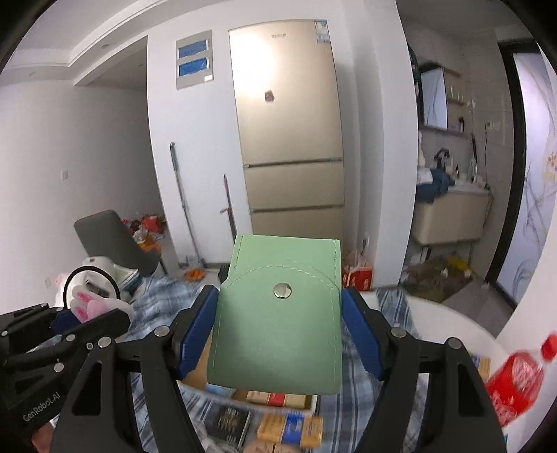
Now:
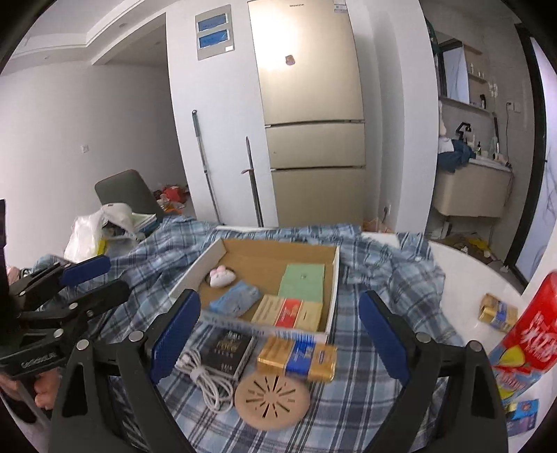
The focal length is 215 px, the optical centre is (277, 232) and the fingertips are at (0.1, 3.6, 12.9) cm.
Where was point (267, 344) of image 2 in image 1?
[263, 420]
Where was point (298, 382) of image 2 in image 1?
[292, 448]
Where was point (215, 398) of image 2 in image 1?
out of view
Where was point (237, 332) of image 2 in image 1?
[235, 408]
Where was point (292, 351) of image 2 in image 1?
[285, 425]
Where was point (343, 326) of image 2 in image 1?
[326, 400]
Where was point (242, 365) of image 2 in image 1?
[244, 433]
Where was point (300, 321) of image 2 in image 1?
[289, 399]
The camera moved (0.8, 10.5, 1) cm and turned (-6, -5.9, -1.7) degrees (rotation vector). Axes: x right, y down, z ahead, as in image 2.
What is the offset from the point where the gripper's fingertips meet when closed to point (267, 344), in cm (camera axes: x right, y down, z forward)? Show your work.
Match in image 1: (263, 420)
Lens distortion: too large to triangulate
Depth by eye ~ 23.2 cm
Right of the camera ~ -1.3 cm
Down from the camera ~ 13.4 cm
Offset = (right, down, depth) - fingertips = (-1.3, 13.4, 23.2) - (0.1, 3.6, 12.9) = (-1.4, 9.8, 10.3) cm
Would closing now pinch that exact spot? no
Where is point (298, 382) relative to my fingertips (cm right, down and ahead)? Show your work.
Match in image 1: (292, 448)
Lens distortion: too large to triangulate
Depth by eye ~ 19.3 cm
Right of the camera ~ 2.3 cm
Down from the camera ~ 16.5 cm
Offset = (right, down, depth) - fingertips = (2.3, 16.5, 19.3) - (0.1, 3.6, 12.9) = (2.2, 12.9, 6.4) cm
Would closing now pinch that exact spot? no
